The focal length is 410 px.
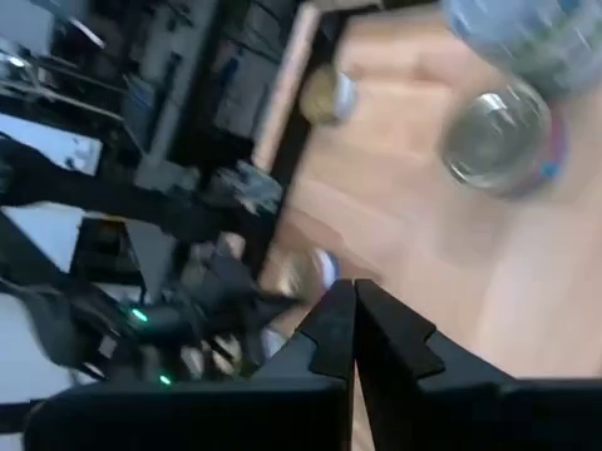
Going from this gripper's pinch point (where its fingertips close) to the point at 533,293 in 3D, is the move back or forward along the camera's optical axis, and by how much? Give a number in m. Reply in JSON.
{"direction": "forward", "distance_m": 0.177}

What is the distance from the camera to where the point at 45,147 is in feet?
8.688

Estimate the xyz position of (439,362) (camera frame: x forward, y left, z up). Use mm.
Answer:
(62, -22, -21)

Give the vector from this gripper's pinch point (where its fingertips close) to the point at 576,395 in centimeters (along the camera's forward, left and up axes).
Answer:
(-7.4, -0.9, 0.4)

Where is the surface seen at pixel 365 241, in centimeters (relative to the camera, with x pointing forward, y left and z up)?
(51.6, -8.3, -2.0)

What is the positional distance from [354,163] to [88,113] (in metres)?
2.809

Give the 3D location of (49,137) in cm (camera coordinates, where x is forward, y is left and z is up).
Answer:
(266.4, 160.9, 56.7)

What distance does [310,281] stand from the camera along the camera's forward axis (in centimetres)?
58.8

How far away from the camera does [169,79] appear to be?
91.8 centimetres

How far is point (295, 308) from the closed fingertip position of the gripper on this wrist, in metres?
0.427

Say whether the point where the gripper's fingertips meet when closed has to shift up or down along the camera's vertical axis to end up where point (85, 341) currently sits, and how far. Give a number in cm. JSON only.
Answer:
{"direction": "down", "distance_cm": 9.0}

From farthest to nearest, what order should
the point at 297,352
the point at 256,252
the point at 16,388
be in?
1. the point at 16,388
2. the point at 256,252
3. the point at 297,352

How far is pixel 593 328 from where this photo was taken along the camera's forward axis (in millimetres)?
250

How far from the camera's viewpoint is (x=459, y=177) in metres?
0.311

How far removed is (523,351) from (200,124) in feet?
2.655

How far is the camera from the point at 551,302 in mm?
275

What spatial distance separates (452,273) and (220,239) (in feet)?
1.351

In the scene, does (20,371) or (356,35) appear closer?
(356,35)

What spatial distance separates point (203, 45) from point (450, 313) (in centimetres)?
75.7

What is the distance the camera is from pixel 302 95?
699mm

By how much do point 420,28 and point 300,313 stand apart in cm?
39.6

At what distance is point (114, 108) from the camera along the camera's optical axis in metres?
2.896

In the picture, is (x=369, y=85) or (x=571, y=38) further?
(x=369, y=85)

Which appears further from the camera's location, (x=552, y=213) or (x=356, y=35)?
(x=356, y=35)

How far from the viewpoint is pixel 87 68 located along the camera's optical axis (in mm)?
2792

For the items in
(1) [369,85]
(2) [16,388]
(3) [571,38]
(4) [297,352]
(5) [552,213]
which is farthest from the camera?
(2) [16,388]

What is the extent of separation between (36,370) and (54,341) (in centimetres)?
297.4
